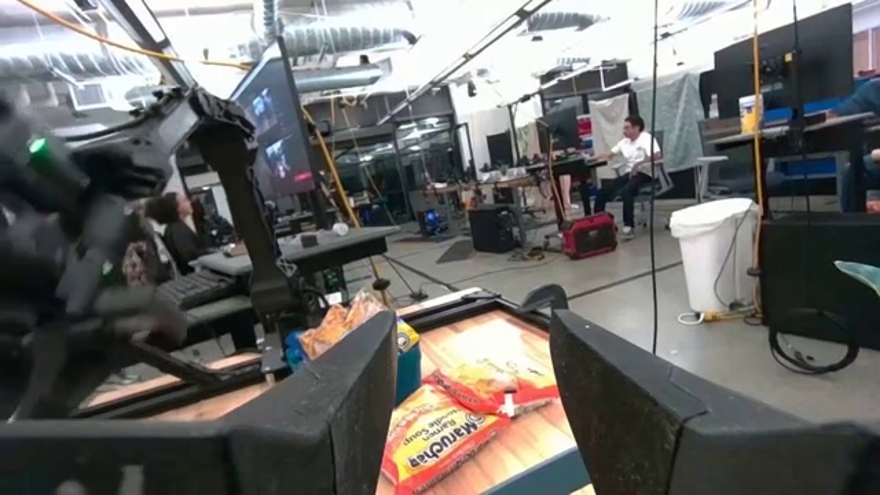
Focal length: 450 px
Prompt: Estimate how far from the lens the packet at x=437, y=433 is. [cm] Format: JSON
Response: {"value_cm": 42.0}

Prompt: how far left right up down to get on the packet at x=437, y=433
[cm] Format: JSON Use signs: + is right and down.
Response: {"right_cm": -1.1, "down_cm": 25.4}

